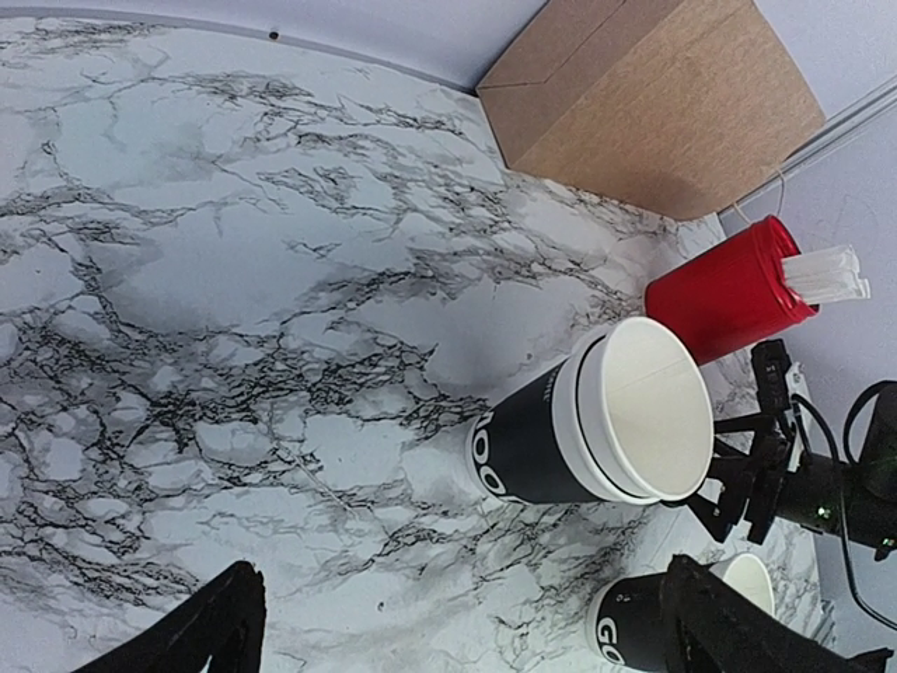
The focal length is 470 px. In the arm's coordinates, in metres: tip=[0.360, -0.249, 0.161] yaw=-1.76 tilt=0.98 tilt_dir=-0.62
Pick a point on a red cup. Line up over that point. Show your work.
Red cup: at (726, 300)
Where the gripper would land: (301, 561)
Gap right in the image: about 0.326 m
Gap up in the image: about 0.202 m
Image right, in the arm's axes = (cos(yaw), sin(yaw)) = (cos(-1.76), sin(-1.76)) = (-0.188, -0.982)
Image up, in the arm's axes = (-sin(yaw), cos(yaw)) = (0.982, -0.188)
Move = gap right * image right + gap up * image up = 0.326 * (-0.188, -0.982) + 0.202 * (0.982, -0.188) = (0.137, -0.358) m
Goal = tip + move = (0.360, -0.249) + (0.137, -0.358) = (0.497, -0.607) m
Distance to move = sqrt(0.137^2 + (-0.358)^2) = 0.383 m
Already lined up (within 0.02 m)? 0.383 >= 0.02, so no
